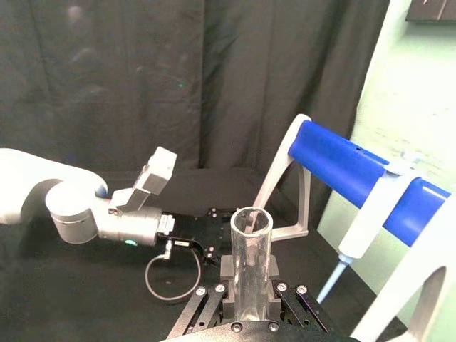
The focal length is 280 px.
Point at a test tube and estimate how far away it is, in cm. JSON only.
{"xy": [251, 222], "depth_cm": 15.0}
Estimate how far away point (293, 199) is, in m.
1.01
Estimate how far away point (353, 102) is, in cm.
86.0
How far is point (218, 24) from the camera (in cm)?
71.6
